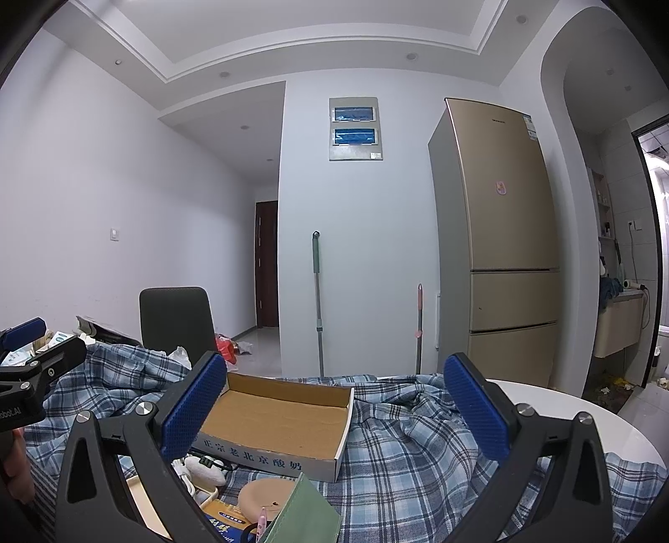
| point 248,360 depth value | 2.7 metres |
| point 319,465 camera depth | 0.2 metres |
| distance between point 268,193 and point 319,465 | 4.5 metres |
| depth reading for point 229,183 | 3.3 metres |
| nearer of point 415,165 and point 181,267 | point 415,165 |
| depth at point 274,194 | 4.2 metres |
